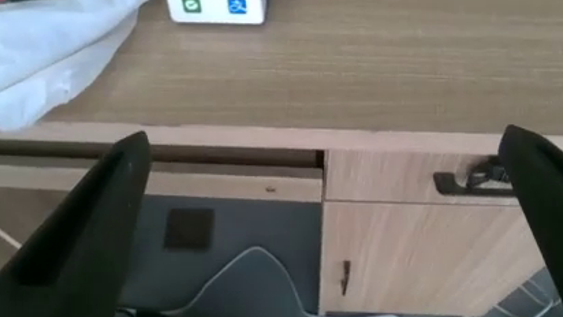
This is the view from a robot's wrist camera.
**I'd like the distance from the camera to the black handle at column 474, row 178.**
44.7 centimetres.

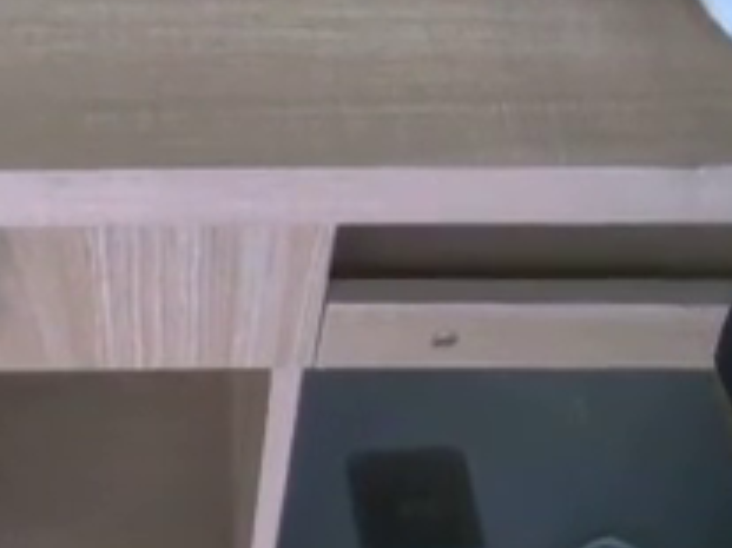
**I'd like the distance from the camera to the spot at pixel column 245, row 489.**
80.7 centimetres.

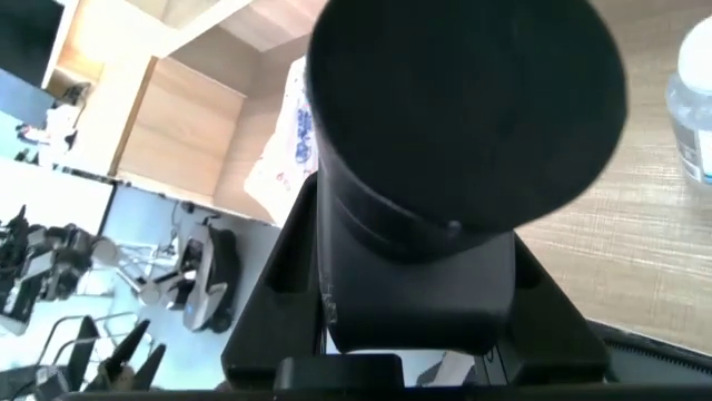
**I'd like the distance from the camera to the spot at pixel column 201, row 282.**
208.6 centimetres.

